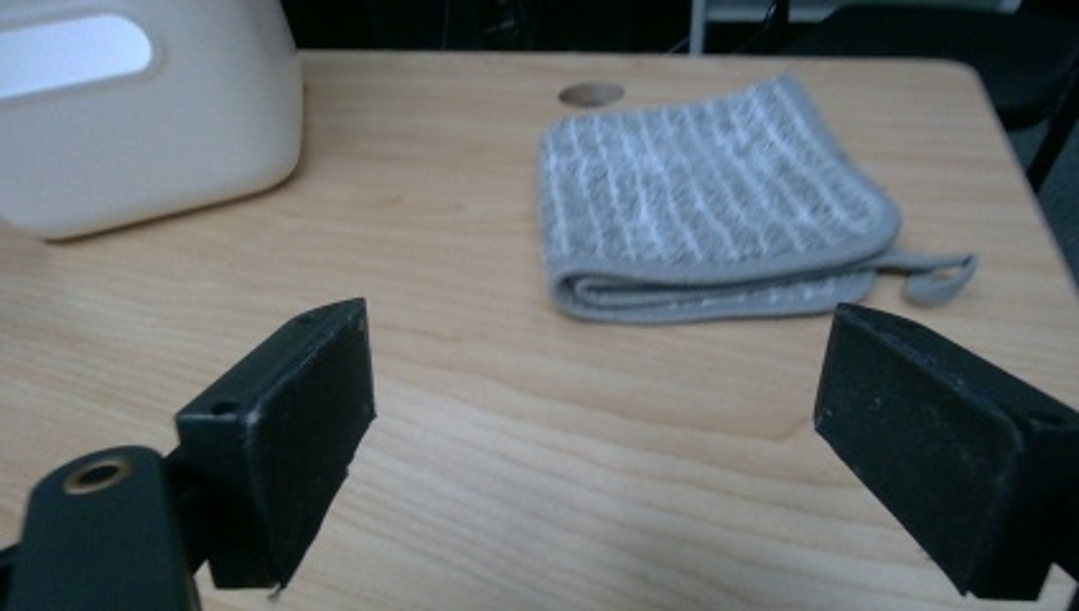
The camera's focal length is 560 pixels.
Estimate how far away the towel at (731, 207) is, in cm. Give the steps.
Real size ≈ 15.0 cm
Endpoints: (542, 244), (872, 181)
Apparent size = √((872 - 542)² + (244 - 181)²) = 336 px
Distance = focal length · real size / apparent size = 560 · 15.0 / 336 = 25.0 cm
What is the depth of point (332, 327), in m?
0.083
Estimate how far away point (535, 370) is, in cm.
21.2
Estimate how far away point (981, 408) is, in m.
0.064
